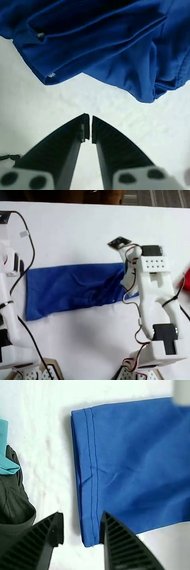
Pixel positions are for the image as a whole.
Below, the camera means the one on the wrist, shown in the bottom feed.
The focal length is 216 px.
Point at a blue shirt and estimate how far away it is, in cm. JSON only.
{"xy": [145, 465], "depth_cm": 24.4}
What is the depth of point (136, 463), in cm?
24.4
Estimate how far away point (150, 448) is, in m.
0.240
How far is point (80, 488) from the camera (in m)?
0.248
